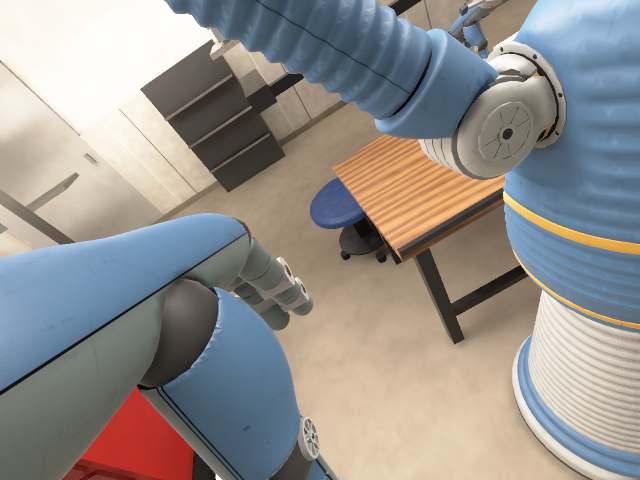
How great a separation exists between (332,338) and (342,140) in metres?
2.698

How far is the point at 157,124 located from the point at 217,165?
99.1cm

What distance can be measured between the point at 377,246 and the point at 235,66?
11.001 feet

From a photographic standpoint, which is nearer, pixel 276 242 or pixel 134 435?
pixel 134 435

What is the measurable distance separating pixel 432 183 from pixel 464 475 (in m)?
1.203

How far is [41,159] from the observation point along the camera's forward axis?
413.0cm

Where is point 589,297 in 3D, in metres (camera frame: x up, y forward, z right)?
(-0.099, 0.538, 0.463)

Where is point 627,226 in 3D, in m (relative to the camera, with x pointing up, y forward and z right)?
(0.017, 0.399, 0.392)

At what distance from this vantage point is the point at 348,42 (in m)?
0.306

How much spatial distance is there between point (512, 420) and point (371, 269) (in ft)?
3.869

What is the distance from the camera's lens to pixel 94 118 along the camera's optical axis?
4070 millimetres

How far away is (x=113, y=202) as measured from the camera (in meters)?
4.667

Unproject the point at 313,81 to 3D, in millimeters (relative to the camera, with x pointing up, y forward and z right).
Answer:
(173, 342, -7)

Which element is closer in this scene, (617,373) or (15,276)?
(15,276)

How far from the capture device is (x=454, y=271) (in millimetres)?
1942

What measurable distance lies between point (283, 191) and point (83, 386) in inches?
148.20

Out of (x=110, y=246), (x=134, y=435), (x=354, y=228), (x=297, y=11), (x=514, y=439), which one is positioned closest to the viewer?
(x=110, y=246)

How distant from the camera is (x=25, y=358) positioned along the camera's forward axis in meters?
0.062

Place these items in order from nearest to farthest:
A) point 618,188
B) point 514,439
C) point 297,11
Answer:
point 297,11 < point 618,188 < point 514,439

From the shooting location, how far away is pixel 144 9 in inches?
142.19

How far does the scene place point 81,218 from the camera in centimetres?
467.8

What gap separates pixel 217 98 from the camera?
3859mm

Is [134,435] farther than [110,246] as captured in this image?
Yes
